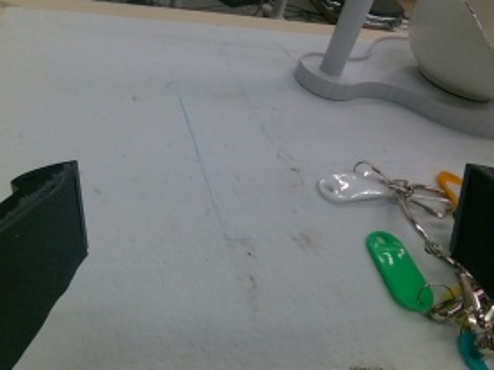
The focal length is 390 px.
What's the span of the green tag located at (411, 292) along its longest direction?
48 mm
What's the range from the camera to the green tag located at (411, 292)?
193 mm
